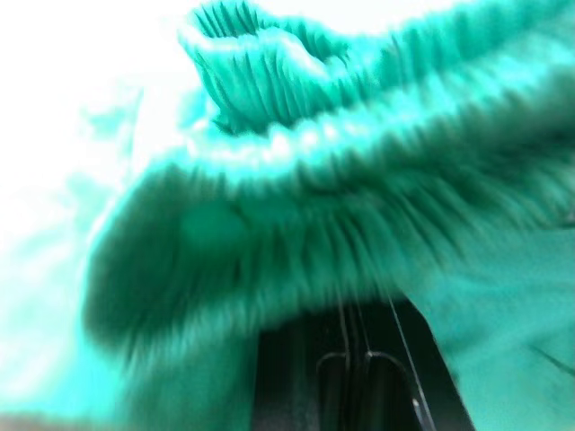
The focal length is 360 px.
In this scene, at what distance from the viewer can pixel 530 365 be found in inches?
3.46

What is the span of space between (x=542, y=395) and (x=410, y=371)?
53mm

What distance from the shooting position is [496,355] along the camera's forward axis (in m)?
0.087

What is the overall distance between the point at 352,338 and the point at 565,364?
6.4 cm

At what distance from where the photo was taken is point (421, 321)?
66 millimetres

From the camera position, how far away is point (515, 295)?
3.51 inches

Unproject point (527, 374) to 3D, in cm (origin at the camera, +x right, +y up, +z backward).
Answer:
(6.0, -4.0, -8.7)

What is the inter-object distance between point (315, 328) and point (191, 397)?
3.0cm

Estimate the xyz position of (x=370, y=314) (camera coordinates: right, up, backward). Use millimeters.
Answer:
(16, -19, -67)

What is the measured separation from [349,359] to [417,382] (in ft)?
0.038

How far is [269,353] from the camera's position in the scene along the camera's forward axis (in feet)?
0.201

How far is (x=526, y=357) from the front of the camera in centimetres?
8.8

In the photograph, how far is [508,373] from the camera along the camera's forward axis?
0.087 meters

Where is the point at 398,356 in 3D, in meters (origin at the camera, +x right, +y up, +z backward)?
(0.019, -0.025, -0.061)

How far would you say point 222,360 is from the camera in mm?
69

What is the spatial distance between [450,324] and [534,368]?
0.024 metres

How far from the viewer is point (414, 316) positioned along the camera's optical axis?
0.219 feet
